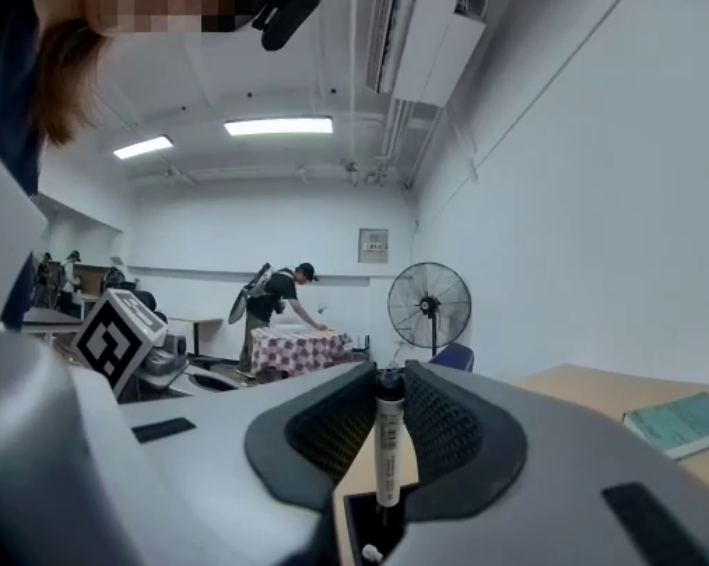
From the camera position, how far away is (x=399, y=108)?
1750 mm

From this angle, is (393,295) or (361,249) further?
(361,249)

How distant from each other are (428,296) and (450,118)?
172.3 centimetres

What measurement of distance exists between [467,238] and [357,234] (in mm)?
1880

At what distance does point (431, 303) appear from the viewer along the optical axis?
1.75 m

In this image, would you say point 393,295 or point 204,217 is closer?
point 393,295

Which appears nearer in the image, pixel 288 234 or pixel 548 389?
pixel 548 389

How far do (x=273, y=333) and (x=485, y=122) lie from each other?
98.60 inches

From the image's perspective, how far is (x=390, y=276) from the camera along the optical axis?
312.1 centimetres

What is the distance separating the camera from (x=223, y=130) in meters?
2.36

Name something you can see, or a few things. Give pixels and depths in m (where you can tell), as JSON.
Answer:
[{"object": "checkered table", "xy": [292, 347], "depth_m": 1.776}, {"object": "holder", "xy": [367, 531]}, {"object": "marker", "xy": [389, 452], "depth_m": 0.107}]

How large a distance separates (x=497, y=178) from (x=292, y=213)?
2887 millimetres

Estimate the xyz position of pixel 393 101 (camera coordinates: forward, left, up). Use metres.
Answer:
(1.686, -0.338, 1.862)

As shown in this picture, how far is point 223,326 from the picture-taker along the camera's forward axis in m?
3.23

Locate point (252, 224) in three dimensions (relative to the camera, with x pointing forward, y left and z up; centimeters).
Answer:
(322.5, 165.8, 90.3)

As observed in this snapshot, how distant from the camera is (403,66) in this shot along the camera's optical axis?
1.11 m

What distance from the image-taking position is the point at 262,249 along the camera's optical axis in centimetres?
320.2

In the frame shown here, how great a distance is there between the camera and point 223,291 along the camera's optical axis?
3.26 meters
